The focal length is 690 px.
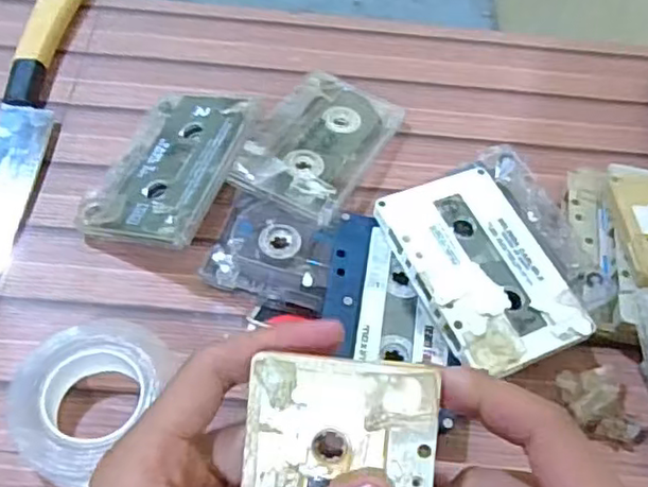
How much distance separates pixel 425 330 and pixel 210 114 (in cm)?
16.7

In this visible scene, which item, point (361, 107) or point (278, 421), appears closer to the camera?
point (278, 421)

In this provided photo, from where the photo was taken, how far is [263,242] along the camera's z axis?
1.141ft

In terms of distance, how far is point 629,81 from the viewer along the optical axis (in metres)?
0.439

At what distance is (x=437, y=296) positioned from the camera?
306 millimetres

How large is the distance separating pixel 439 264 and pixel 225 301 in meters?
0.103

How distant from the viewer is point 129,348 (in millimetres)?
304

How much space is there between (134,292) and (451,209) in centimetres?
16.0

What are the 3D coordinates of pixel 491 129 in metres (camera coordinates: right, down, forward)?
(0.099, -0.067, 0.410)

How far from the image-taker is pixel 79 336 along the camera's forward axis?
0.299m

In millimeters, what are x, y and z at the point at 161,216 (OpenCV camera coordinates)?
(-78, -13, 332)

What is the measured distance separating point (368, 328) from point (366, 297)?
0.051ft

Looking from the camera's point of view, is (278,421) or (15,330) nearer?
(278,421)

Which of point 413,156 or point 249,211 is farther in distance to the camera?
point 413,156

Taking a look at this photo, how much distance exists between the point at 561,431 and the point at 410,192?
15.8 cm

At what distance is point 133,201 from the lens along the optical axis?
348 mm

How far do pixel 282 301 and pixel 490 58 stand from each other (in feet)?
0.741

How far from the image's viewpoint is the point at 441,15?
5.594ft

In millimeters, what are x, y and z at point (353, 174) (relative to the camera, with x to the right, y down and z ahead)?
(16, -37, 370)

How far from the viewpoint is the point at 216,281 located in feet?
1.081

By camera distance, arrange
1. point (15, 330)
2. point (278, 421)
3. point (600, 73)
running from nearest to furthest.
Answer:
1. point (278, 421)
2. point (15, 330)
3. point (600, 73)

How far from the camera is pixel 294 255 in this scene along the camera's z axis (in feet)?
1.130

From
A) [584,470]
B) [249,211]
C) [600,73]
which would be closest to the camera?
[584,470]
